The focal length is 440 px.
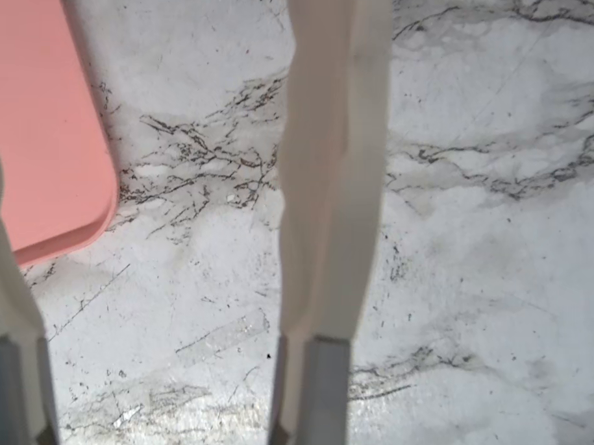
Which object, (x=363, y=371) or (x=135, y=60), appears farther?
(x=363, y=371)

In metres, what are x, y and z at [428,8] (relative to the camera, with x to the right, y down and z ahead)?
(0.057, -0.095, 0.239)

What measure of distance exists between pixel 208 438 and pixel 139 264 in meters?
0.110

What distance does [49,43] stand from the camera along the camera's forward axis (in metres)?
0.221

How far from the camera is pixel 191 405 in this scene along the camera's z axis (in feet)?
0.839

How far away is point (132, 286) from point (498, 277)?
19.4 cm

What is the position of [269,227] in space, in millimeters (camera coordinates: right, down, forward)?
(-17, 3, 246)

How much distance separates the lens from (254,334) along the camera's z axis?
0.253 m

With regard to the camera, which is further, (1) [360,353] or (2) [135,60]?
(1) [360,353]

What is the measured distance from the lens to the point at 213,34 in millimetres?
232

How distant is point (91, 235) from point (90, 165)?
1.51 inches

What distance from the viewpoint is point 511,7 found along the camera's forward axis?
0.242m

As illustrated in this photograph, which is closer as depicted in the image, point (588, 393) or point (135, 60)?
point (135, 60)

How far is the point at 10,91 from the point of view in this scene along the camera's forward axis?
0.729 feet

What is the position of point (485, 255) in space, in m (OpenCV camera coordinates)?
(0.088, 0.016, 0.255)

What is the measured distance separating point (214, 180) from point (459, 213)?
12.4 cm

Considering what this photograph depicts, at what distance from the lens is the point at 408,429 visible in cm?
26.5

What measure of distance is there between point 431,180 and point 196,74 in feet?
0.429

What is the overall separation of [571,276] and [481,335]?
0.154 ft

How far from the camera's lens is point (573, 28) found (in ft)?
0.805

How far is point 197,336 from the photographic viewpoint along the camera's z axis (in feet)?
0.823
